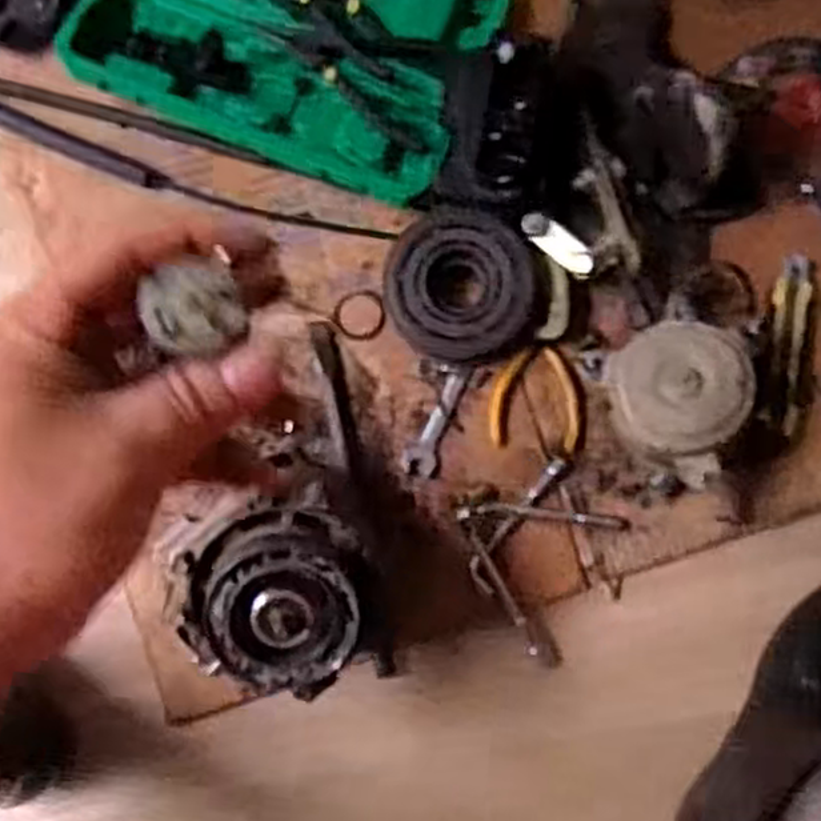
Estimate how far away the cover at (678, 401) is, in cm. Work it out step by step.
Opposite edges: (685, 313), (687, 487)
True size ≈ 12.9 cm
Size in pixels = √((687 - 685)² + (487 - 313)²) = 174 px
Focal length ≈ 1000 px
Depth = focal length × true size / size in pixels = 1000 × 12.9 / 174 = 74.1 cm
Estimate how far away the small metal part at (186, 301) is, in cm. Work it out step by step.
Opposite edges: (136, 307), (249, 308)
True size ≈ 3.1 cm
Size in pixels = √((249 - 136)² + (308 - 307)²) = 113 px
Depth = focal length × true size / size in pixels = 1000 × 3.1 / 113 = 27.4 cm
